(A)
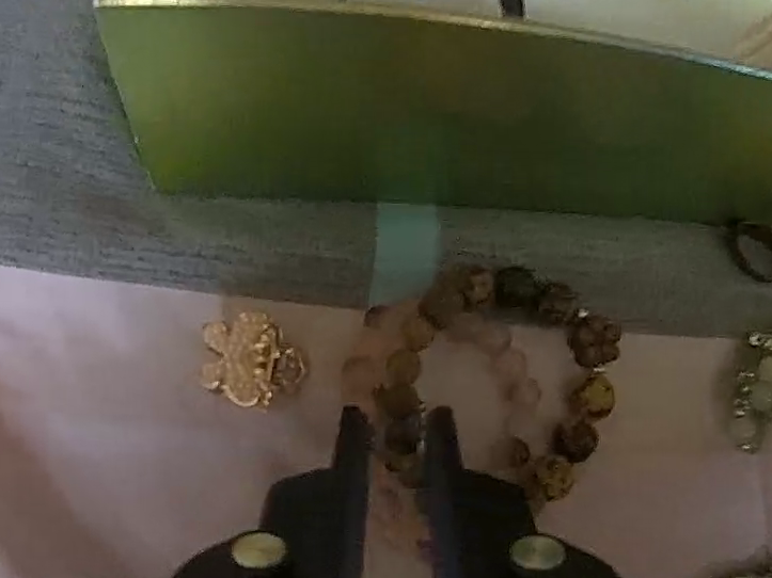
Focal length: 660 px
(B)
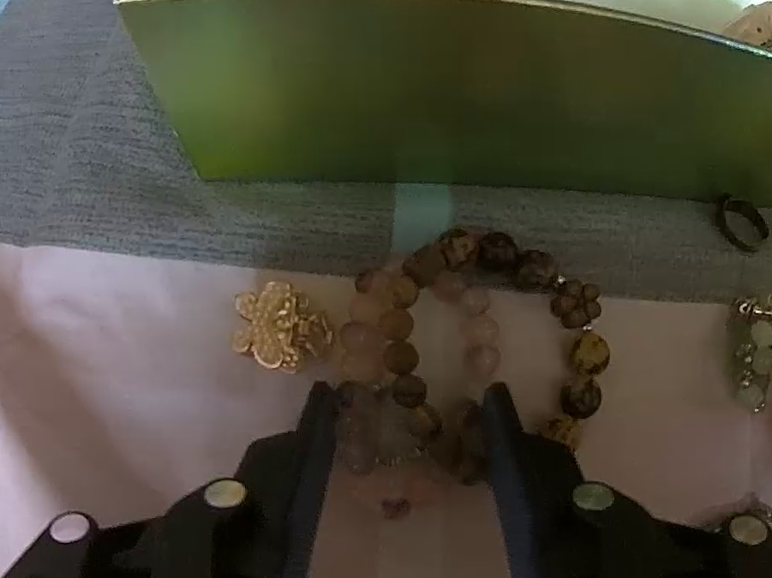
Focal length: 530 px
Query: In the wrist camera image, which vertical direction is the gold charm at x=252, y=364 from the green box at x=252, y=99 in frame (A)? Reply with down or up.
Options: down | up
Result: down
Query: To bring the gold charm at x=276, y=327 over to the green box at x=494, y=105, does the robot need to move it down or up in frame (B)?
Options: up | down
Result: up
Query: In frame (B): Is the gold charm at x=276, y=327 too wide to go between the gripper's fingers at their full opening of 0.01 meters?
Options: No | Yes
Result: Yes
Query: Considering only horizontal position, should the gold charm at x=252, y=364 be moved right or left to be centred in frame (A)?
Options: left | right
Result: right
